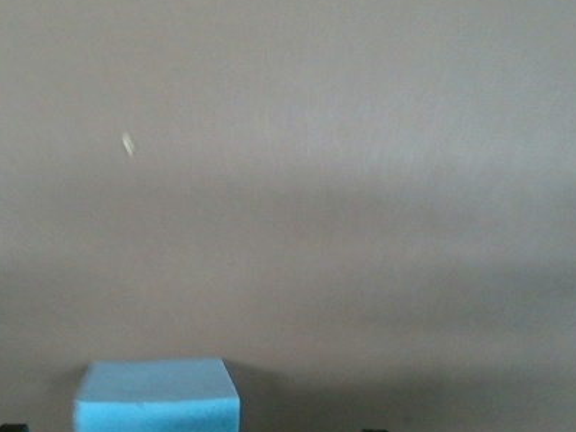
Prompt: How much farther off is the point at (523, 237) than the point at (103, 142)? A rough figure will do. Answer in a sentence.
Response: The gap is 5 cm.

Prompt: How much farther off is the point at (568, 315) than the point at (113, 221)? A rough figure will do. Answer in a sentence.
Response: The gap is 5 cm.

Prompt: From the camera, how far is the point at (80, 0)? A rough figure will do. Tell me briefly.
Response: About 24 cm.

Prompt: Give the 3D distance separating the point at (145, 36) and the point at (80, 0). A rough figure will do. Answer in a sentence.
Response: It comes to 3 cm.

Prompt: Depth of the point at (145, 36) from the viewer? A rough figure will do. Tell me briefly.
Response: Approximately 25 cm.

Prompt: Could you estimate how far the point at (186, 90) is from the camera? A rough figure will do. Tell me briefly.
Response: Approximately 25 cm.

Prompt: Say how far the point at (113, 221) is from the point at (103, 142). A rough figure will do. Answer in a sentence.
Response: I'd say 3 cm.

